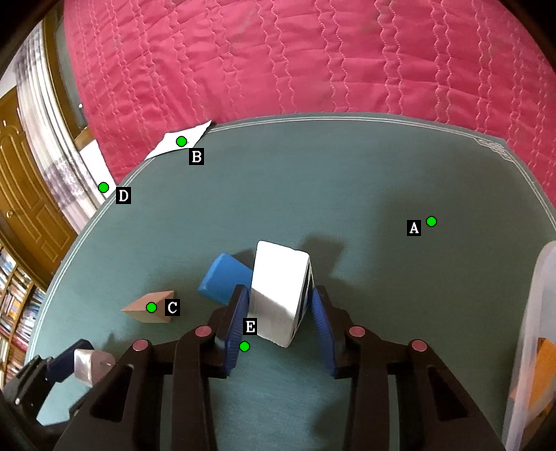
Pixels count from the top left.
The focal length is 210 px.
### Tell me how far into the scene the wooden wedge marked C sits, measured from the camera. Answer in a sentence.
The wooden wedge marked C is at a depth of 12.2cm.

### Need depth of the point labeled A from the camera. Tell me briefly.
The depth at the point labeled A is 14.5cm.

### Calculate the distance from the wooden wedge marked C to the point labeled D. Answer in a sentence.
Measured in 3D, the distance from the wooden wedge marked C to the point labeled D is 194.0cm.

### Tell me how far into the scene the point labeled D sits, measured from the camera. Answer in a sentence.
From the viewpoint of this photo, the point labeled D is 135.8cm away.

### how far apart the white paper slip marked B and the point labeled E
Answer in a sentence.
A string stretched from the white paper slip marked B to the point labeled E would measure 41.5cm.

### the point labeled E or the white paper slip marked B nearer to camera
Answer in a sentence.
The nearer to the camera, of the point labeled E and the white paper slip marked B, is the point labeled E.

